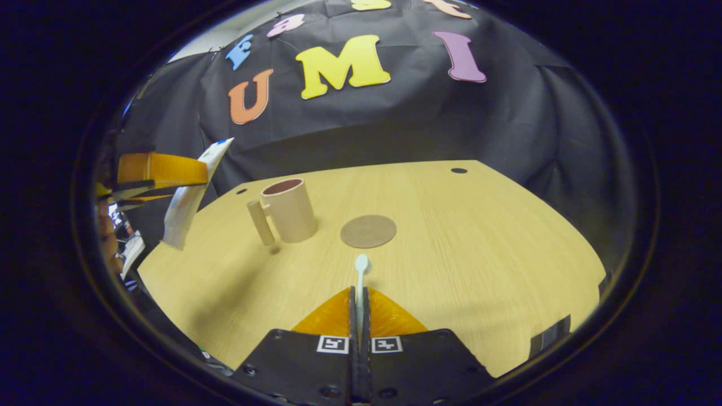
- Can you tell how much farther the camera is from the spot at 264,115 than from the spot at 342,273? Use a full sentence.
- The additional distance from the camera to the spot at 264,115, beyond the spot at 342,273, is 15.1 in.
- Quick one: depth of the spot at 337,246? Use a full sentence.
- The estimated depth of the spot at 337,246 from the camera is 10.2 in.
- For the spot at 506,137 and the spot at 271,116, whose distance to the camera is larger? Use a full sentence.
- Comparing the spot at 506,137 with the spot at 271,116, the object at greater depth is the spot at 271,116.
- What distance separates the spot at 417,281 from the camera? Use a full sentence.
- From the viewpoint of this photo, the spot at 417,281 is 7.1 in away.
